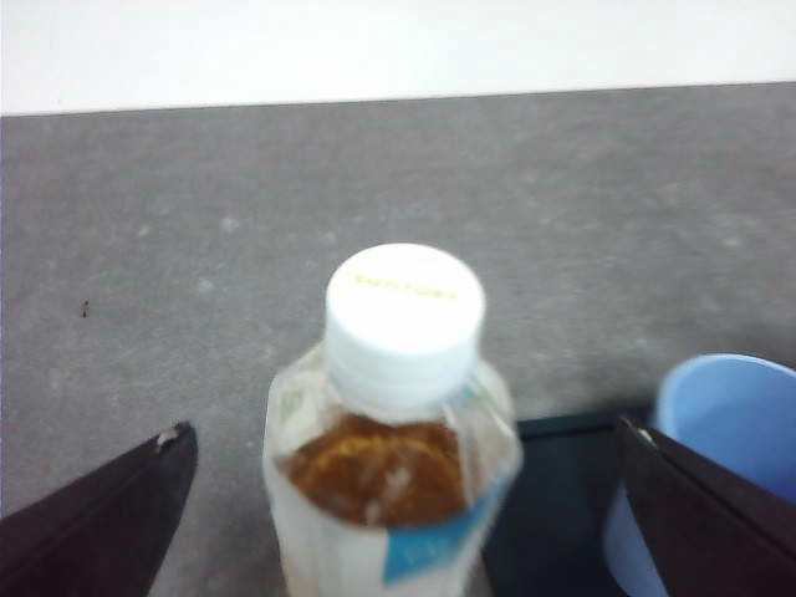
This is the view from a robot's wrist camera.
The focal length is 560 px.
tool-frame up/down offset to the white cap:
up: 0.034 metres
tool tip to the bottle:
0.008 metres
